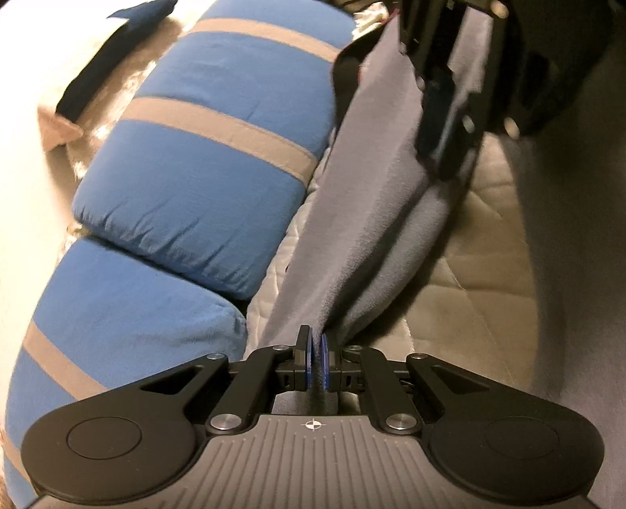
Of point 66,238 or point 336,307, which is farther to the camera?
point 66,238

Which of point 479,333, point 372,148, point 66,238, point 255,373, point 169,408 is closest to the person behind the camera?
point 169,408

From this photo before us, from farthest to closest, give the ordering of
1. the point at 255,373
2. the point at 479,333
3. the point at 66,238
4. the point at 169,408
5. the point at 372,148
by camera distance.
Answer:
1. the point at 66,238
2. the point at 372,148
3. the point at 479,333
4. the point at 255,373
5. the point at 169,408

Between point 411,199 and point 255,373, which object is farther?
point 411,199

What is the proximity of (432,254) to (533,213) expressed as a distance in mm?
72

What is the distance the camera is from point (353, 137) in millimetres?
278

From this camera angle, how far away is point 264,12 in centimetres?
41.4

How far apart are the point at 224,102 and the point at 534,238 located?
0.403 meters

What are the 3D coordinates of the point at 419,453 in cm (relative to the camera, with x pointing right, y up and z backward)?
(2.2, -4.0, -4.8)

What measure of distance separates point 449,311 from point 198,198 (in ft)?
1.033

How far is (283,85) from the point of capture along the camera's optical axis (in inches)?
15.57

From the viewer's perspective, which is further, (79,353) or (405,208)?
(79,353)

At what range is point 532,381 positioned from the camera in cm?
9.2

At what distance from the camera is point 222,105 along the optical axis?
0.372 m

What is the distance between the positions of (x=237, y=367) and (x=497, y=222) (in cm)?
15.1

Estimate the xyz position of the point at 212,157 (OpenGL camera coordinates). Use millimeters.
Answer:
(-130, 127, -361)

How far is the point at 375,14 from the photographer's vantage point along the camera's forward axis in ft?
1.351

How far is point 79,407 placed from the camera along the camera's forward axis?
0.050 meters

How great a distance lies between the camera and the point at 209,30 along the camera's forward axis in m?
0.394

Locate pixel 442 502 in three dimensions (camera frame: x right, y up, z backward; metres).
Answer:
(0.022, -0.041, -0.034)

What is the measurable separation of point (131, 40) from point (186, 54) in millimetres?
188

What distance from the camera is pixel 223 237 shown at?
14.21 inches

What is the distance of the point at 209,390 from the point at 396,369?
0.199 feet
